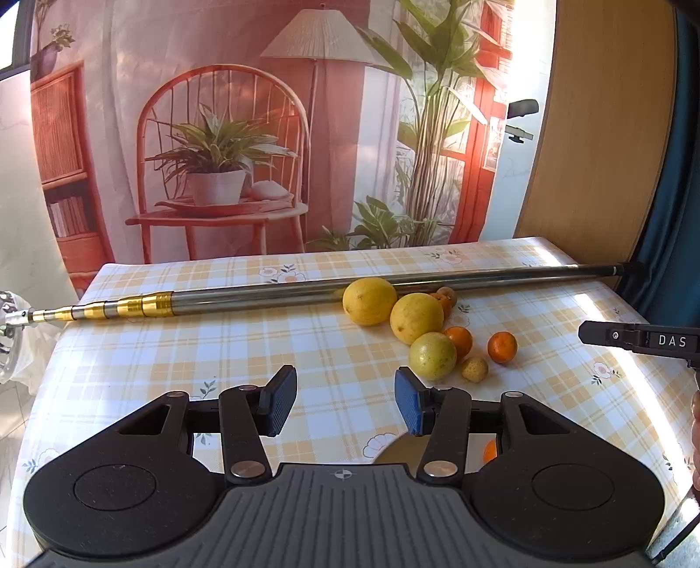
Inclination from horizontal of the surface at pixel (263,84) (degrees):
88
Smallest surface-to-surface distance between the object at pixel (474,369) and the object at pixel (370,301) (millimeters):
96
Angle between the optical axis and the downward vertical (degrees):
56
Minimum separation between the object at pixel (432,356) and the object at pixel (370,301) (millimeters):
54
